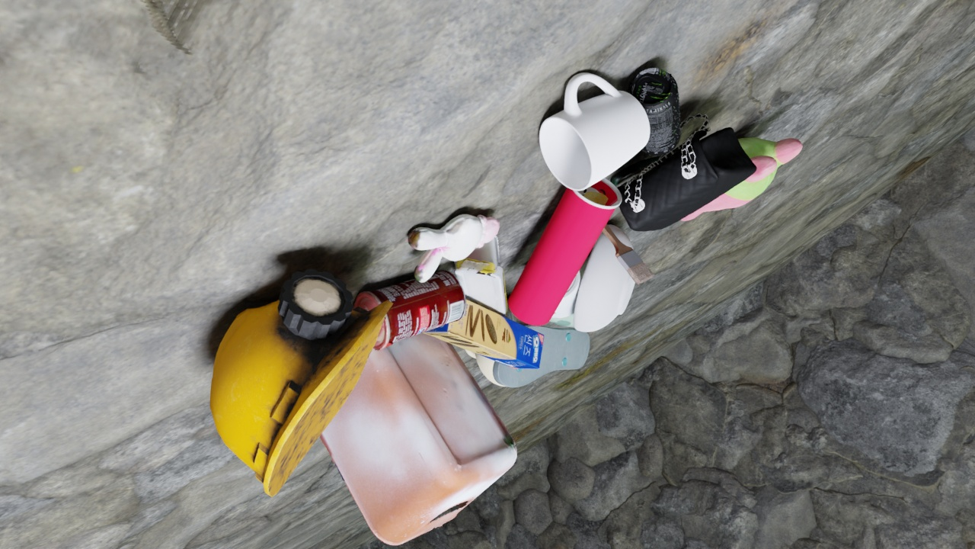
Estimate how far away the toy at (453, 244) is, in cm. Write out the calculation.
Edge pixels: (414, 271), (499, 222)
True span ~ 11.2 cm
Span in pixels = sqrt((499 - 414)**2 + (271 - 222)**2) = 98 px
Focal length ~ 700 px
Distance from the camera = focal length * true span / span in pixels = 700 * 11.2 / 98 = 80.0 cm
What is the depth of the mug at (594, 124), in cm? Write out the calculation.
Edge pixels: (624, 91), (564, 186)
True span ~ 11.5 cm
Span in pixels = sqrt((624 - 564)**2 + (186 - 91)**2) = 112 px
Distance from the camera = focal length * true span / span in pixels = 700 * 11.5 / 112 = 71.9 cm
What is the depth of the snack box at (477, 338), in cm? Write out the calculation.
Edge pixels: (440, 327), (538, 368)
True span ~ 15.3 cm
Span in pixels = sqrt((538 - 440)**2 + (368 - 327)**2) = 106 px
Distance from the camera = focal length * true span / span in pixels = 700 * 15.3 / 106 = 101.0 cm
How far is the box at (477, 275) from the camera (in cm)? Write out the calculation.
Edge pixels: (493, 238), (505, 314)
True span ~ 10.5 cm
Span in pixels = sqrt((505 - 493)**2 + (314 - 238)**2) = 77 px
Distance from the camera = focal length * true span / span in pixels = 700 * 10.5 / 77 = 95.5 cm
